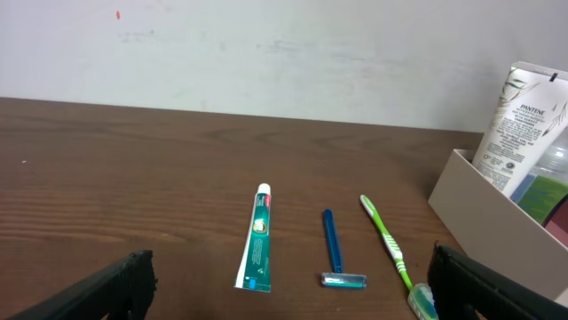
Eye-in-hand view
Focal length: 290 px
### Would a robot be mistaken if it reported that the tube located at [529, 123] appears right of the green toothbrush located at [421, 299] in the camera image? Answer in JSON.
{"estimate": "no"}

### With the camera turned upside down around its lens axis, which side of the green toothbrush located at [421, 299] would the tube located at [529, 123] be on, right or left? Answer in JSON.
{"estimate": "left"}

